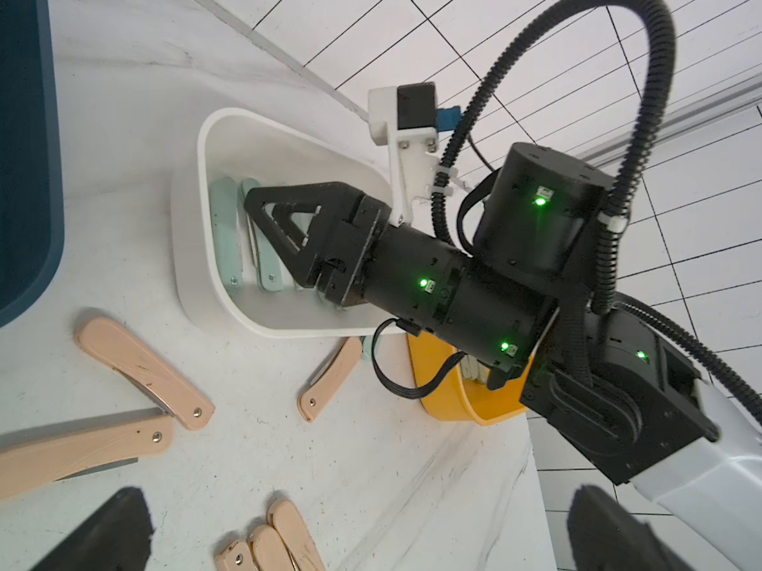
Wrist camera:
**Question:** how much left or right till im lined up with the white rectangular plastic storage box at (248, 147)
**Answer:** Left: 83 millimetres.

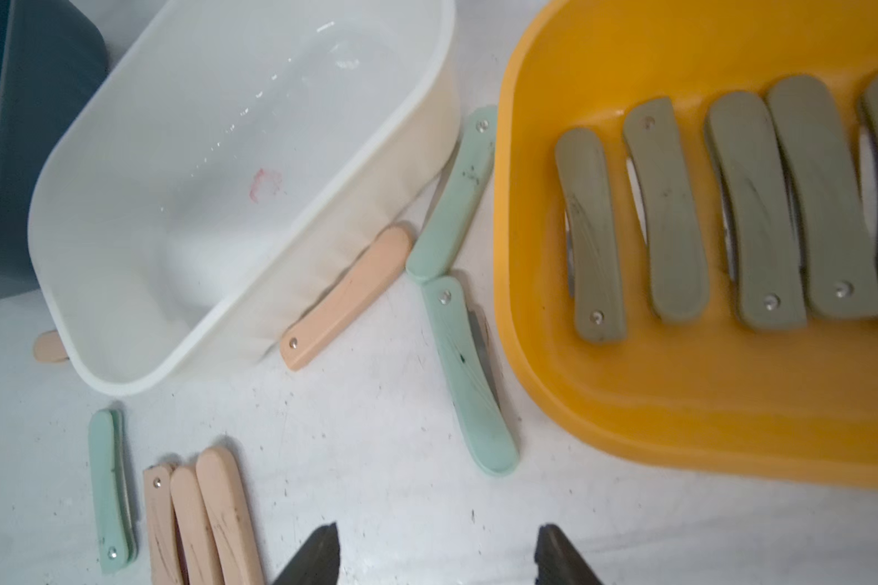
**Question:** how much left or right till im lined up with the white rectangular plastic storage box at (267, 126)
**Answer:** Left: 120 millimetres.

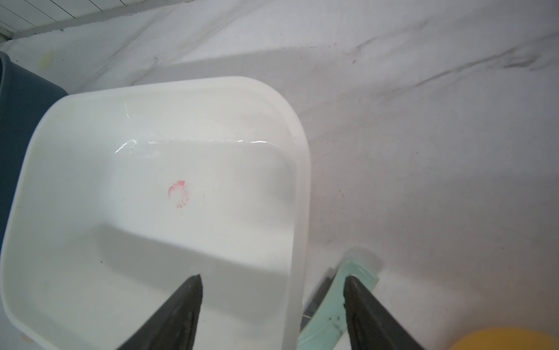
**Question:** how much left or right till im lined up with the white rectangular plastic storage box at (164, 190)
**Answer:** Left: 106 millimetres.

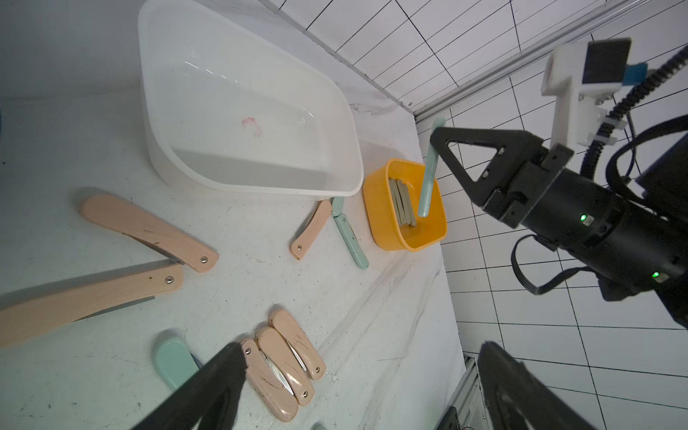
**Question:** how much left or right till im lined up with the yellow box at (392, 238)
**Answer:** Right: 64 millimetres.

